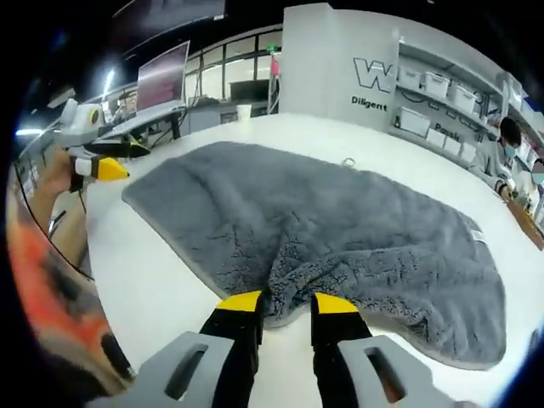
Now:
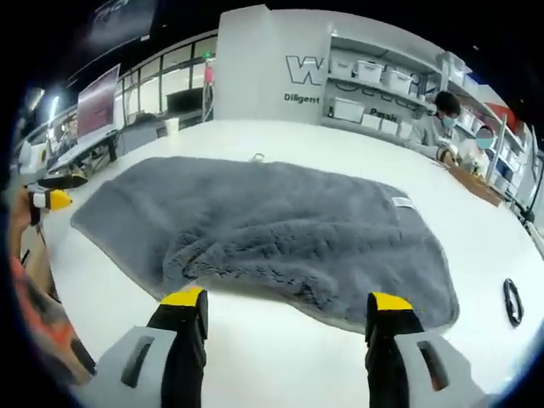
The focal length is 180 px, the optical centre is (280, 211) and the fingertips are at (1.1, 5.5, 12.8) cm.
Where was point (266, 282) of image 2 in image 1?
[393, 314]
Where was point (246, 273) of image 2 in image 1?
[376, 303]
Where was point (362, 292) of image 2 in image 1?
[456, 328]
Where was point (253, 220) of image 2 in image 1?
[368, 239]
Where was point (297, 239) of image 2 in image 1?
[418, 269]
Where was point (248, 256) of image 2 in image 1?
[374, 283]
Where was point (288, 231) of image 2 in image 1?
[412, 260]
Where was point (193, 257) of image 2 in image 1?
[313, 279]
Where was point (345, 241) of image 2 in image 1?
[448, 275]
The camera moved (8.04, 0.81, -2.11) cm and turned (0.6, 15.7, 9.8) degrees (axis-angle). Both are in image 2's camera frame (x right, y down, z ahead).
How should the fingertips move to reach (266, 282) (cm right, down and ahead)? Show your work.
Match in image 1: (393, 314)
Lens distortion: too large to triangulate
Depth by eye ≈ 14.3 cm
Right of the camera ≈ -1.1 cm
Down from the camera ≈ 6.0 cm
Offset = (right, down, depth) − fingertips = (-1.1, 6.0, 14.3) − (1.1, 5.5, 12.8) = (-2.2, 0.5, 1.5) cm
Between the fingers? no
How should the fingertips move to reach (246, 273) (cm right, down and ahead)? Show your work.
Match in image 1: (376, 303)
Lens distortion: too large to triangulate
Depth by eye ≈ 14.7 cm
Right of the camera ≈ -2.9 cm
Down from the camera ≈ 5.3 cm
Offset = (right, down, depth) − fingertips = (-2.9, 5.3, 14.7) − (1.1, 5.5, 12.8) = (-4.0, -0.2, 1.9) cm
Between the fingers? no
